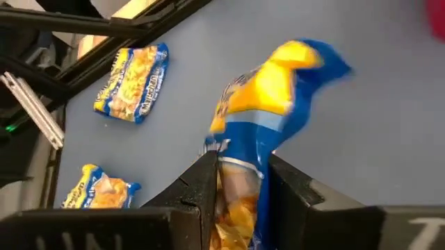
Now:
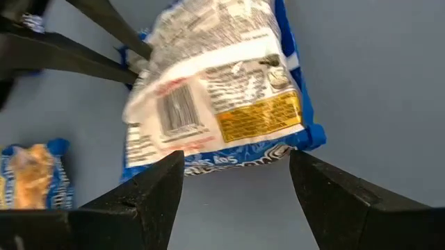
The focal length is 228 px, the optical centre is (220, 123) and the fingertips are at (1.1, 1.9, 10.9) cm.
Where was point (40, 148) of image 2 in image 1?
[121, 183]
